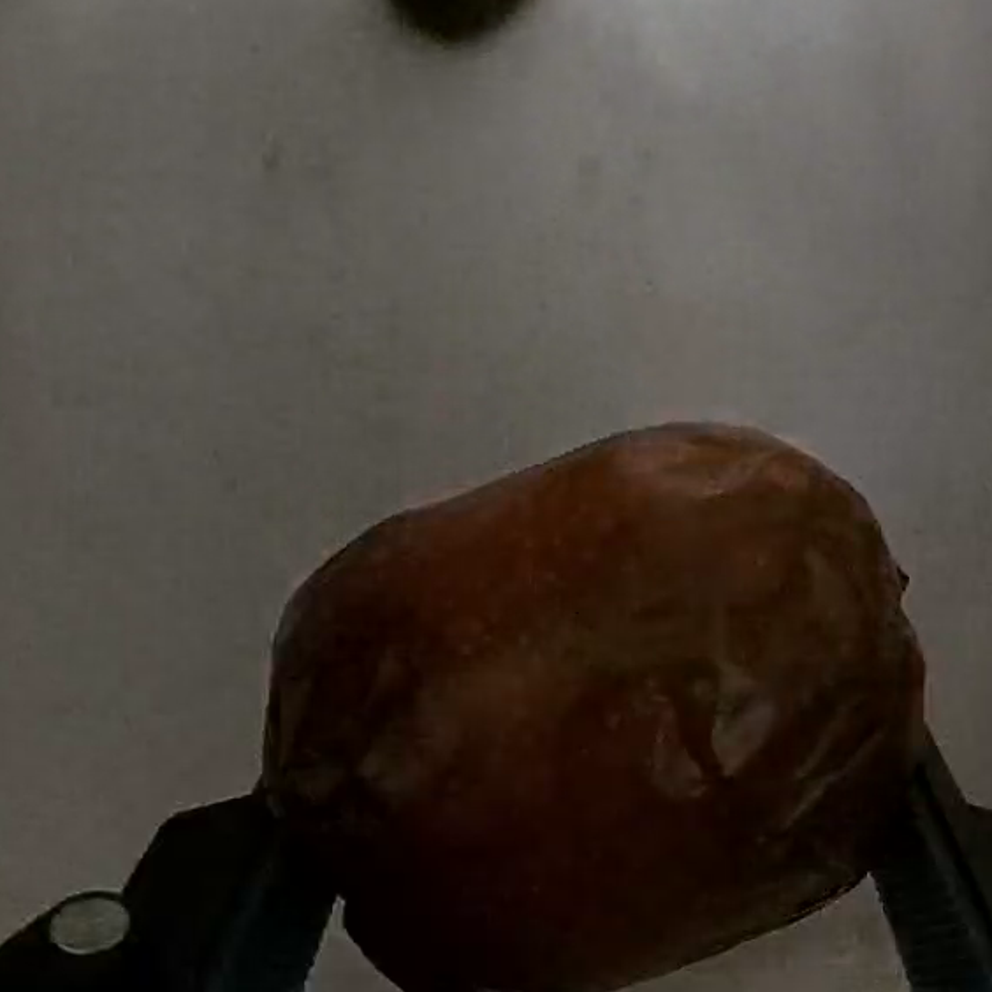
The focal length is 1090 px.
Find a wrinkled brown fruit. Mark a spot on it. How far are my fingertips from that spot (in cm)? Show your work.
Where the fingertips would meet: at (616, 746), depth: about 12.9 cm
Wrinkled brown fruit: at (595, 714), depth: about 7.7 cm
Forward = object depth - fingertip depth = 7.7 - 12.9 = -5.2 cm
Right of the fingertips: about -0.2 cm
Down from the fingertips: about -1.7 cm
Distance = sqrt(forward^2 + right^2 + down^2) = sqrt((-5.2)^2 + (-0.2)^2 + (-1.7)^2) = 5.5 cm
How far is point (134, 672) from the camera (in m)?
0.189
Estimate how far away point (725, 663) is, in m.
0.078
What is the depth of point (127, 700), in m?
0.188
